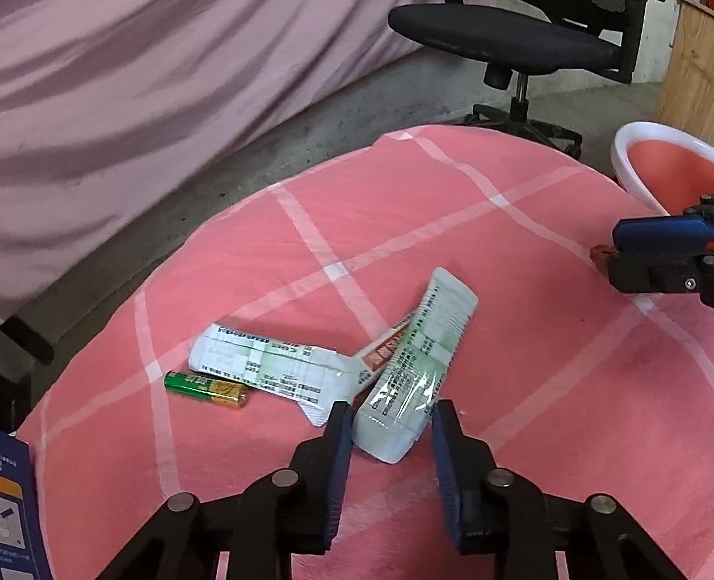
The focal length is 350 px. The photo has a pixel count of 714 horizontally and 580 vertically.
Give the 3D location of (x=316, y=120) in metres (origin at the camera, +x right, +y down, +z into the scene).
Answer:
(-0.128, -0.505, 0.943)

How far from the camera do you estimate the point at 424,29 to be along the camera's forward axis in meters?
0.55

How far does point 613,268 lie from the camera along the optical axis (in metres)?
0.11

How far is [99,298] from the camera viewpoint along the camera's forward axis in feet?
2.88

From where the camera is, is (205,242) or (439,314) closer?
(439,314)

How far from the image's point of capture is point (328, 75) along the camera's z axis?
0.78 meters

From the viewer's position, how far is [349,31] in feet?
2.34

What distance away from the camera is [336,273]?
0.16 metres

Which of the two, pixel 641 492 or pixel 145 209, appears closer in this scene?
pixel 641 492

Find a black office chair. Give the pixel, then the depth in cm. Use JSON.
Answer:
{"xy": [501, 37], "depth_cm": 43.2}

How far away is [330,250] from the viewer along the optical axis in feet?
0.54

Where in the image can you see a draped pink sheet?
[103,54]

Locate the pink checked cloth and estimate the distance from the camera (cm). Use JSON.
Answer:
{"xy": [529, 259], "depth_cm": 14.2}

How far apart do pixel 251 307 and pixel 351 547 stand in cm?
10.5

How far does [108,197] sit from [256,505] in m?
0.88

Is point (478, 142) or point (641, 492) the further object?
point (478, 142)

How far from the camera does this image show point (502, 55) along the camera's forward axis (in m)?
0.45

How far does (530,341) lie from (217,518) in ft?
0.38

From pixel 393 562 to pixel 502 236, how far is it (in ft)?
0.47

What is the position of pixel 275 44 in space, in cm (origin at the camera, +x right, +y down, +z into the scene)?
(-20.5, -58.6, 66.2)
